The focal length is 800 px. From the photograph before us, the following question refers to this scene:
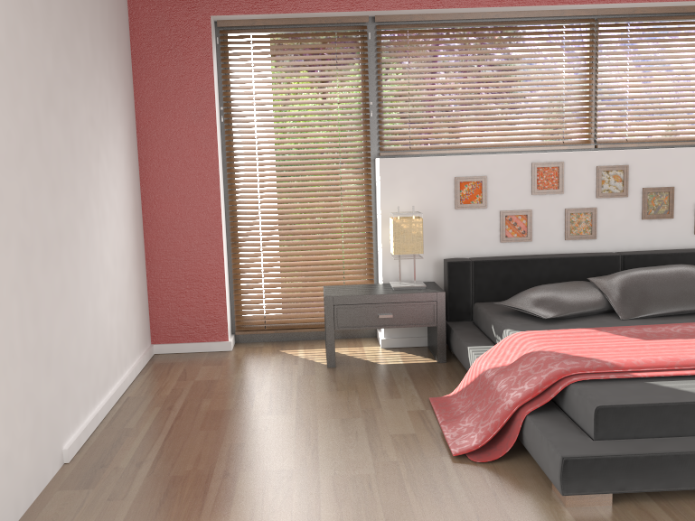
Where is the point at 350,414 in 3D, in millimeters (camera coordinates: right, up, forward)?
(13, -736, 3800)

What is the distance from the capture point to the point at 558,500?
2.80 metres

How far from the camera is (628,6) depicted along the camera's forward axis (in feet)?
16.9

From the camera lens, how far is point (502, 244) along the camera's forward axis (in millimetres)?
5085

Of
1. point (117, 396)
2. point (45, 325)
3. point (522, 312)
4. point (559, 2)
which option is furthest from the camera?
point (559, 2)

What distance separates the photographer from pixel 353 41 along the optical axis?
5.21 meters

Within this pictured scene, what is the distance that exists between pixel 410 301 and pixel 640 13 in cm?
246

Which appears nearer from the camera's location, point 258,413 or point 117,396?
point 258,413

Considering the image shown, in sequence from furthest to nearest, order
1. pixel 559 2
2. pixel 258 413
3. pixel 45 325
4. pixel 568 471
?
pixel 559 2 > pixel 258 413 > pixel 45 325 > pixel 568 471

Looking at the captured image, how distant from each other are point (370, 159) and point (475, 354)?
5.56 feet

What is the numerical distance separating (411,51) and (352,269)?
147cm

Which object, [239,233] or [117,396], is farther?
[239,233]

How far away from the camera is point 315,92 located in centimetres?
517

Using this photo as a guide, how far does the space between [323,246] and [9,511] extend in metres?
2.97

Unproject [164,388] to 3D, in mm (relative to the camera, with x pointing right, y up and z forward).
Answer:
(-1001, -700, 4339)

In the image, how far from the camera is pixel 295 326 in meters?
5.37

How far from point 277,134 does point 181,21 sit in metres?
0.91

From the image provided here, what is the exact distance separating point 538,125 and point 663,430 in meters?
2.90

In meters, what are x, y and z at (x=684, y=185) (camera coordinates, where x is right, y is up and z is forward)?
(2.12, 0.47, 5.10)

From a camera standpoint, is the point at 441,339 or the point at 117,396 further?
the point at 441,339

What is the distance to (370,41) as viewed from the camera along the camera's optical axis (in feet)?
17.0

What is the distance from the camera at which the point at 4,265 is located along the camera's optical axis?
2729 mm

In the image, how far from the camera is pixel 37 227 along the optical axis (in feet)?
10.1
